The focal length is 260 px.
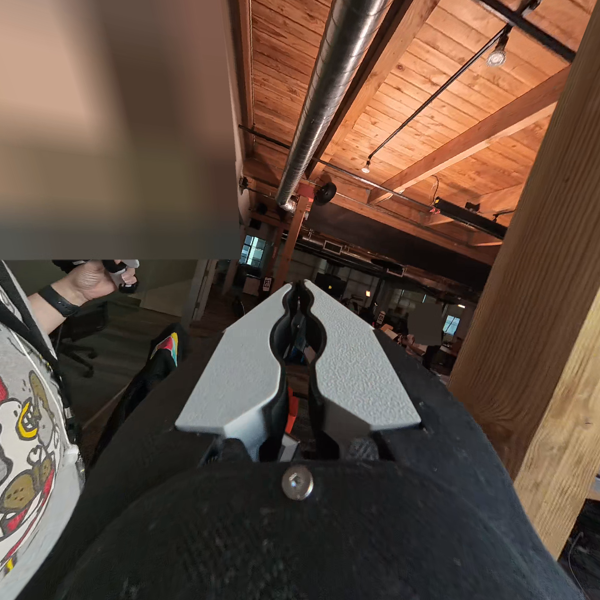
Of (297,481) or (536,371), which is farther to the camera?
(536,371)

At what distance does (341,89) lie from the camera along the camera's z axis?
166.3 centimetres

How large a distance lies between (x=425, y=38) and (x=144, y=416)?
9.850 ft

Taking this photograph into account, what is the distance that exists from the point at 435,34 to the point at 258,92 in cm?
210.9

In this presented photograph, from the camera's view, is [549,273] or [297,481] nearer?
[297,481]

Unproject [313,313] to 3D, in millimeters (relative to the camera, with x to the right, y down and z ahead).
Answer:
(6, 6, 105)

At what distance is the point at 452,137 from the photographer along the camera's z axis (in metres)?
2.966

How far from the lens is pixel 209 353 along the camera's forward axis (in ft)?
0.280

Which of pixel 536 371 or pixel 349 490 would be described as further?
pixel 536 371

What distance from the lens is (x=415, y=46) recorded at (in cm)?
209.9

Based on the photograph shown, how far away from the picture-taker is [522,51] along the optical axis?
1.885 meters

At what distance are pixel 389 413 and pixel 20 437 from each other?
30.9 centimetres

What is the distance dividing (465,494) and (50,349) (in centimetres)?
42.3

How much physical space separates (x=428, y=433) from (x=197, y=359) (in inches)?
2.72

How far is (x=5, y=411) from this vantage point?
8.24 inches

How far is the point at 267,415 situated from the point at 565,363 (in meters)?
0.487

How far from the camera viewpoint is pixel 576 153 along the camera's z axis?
418 mm

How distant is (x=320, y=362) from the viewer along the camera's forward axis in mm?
82

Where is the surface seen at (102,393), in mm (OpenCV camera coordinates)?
(-1613, 771, 2107)

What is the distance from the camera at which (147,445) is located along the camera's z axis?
0.060 metres

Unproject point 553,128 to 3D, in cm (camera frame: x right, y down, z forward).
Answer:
(46.0, -31.0, 47.0)

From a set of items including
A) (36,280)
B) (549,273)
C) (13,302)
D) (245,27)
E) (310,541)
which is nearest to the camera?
(310,541)

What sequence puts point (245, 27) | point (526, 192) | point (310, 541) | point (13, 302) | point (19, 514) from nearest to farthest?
point (310, 541), point (19, 514), point (13, 302), point (526, 192), point (245, 27)
